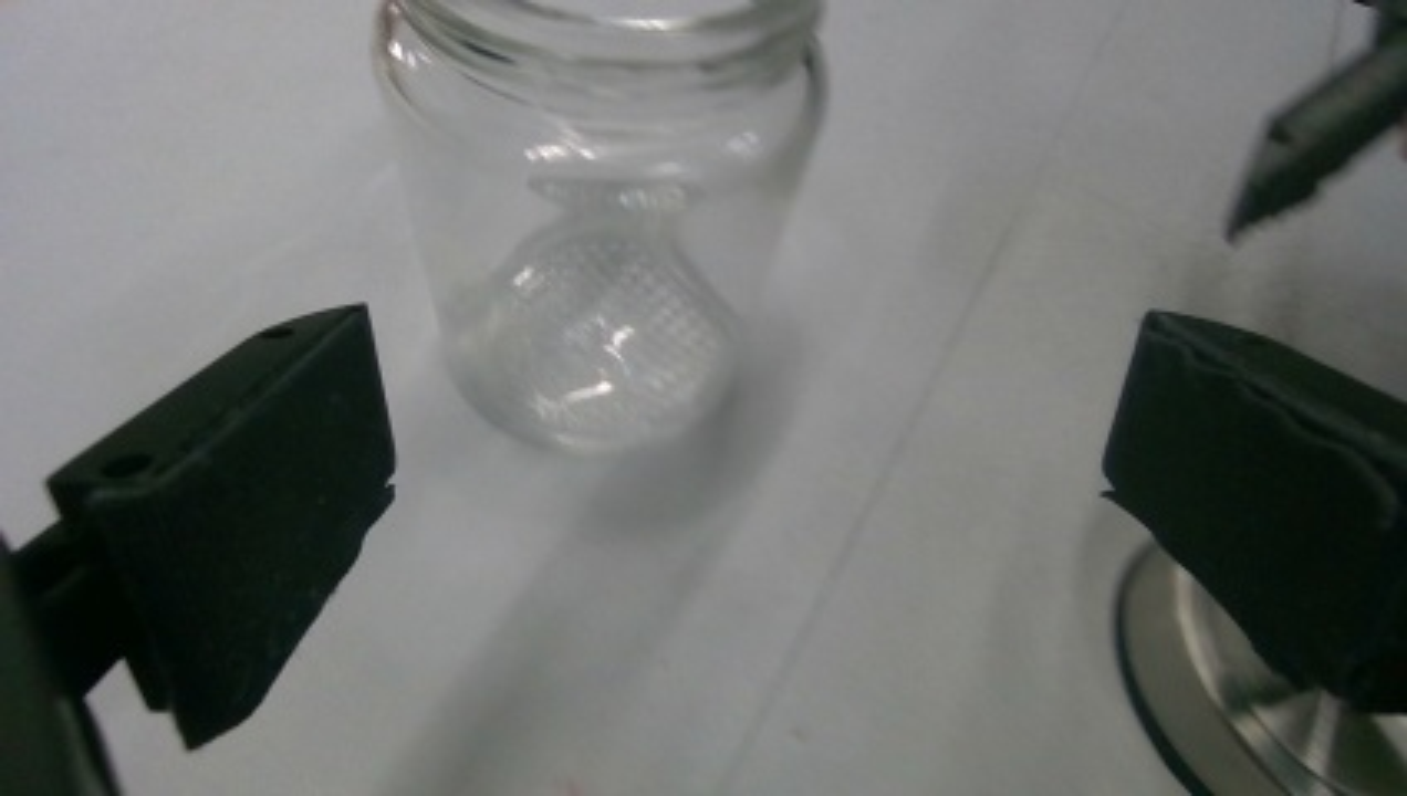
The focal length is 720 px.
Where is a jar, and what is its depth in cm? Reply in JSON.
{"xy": [602, 217], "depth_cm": 21.2}
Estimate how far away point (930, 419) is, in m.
0.190
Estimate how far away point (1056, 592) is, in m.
0.167
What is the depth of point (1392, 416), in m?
0.063
